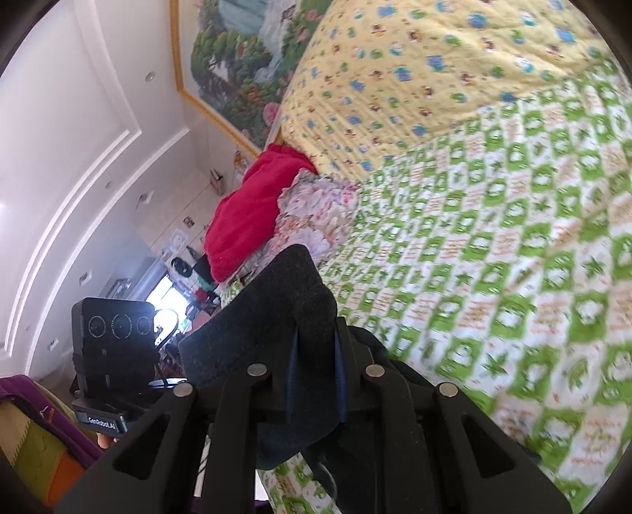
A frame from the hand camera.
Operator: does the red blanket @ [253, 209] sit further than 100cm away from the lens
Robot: No.
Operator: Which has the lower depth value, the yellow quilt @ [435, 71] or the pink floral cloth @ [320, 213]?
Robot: The yellow quilt.
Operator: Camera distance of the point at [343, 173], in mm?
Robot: Around 701mm.
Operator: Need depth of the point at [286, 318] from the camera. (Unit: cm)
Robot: Around 12.0cm.
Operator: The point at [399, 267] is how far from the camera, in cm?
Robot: Around 36.7cm.
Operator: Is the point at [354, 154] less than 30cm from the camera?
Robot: No.
